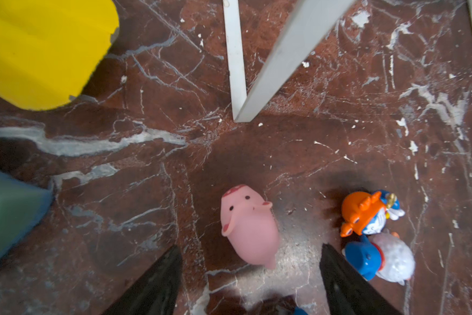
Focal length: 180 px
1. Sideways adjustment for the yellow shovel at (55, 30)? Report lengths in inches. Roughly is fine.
From here, 4 inches left.
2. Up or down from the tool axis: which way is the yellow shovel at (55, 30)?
You'd move up.
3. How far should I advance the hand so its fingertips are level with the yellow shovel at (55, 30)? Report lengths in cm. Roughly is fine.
About 6 centimetres along the axis.
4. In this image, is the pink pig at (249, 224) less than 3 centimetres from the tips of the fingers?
Yes
